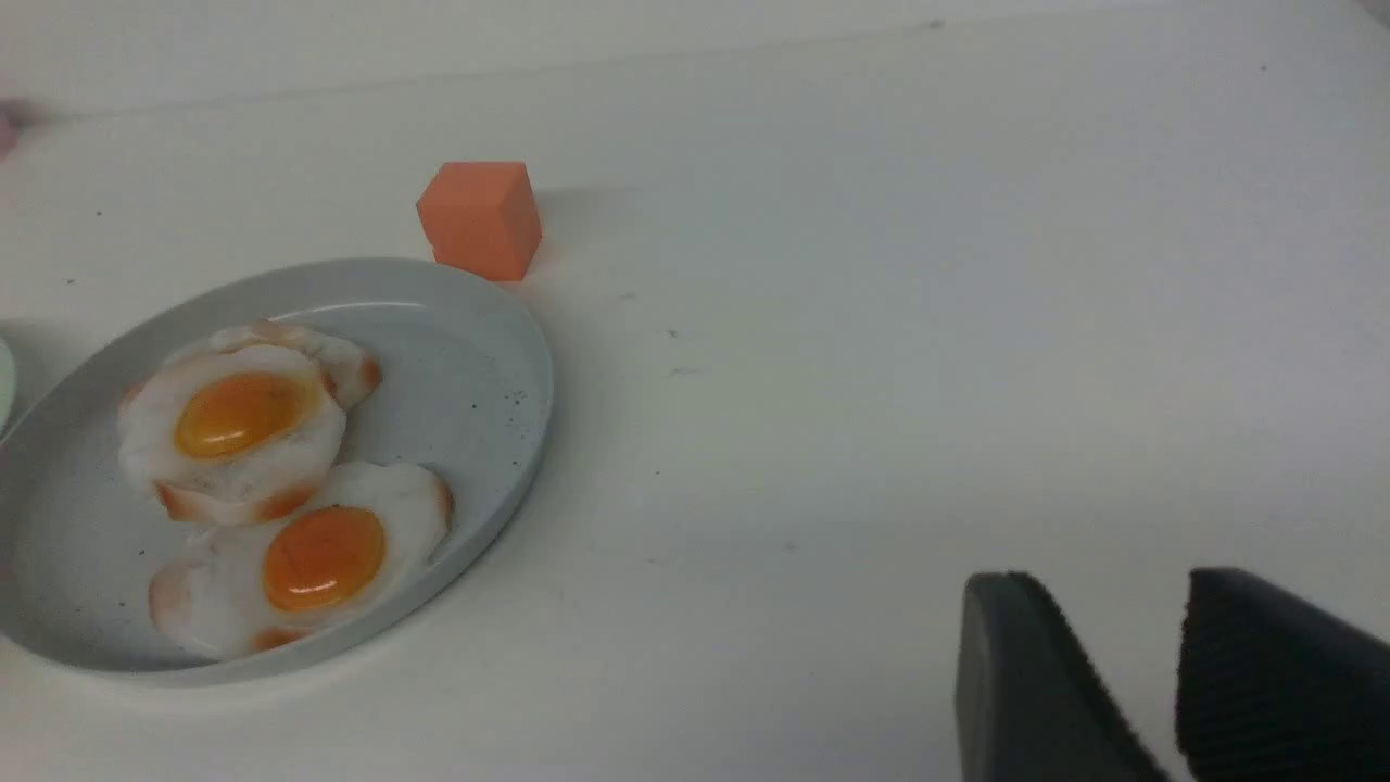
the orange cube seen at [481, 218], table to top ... 1.4 in
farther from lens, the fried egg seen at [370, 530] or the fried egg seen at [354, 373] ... The fried egg seen at [354, 373]
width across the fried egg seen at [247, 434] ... 2.8 in
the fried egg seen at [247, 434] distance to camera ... 12.5 in
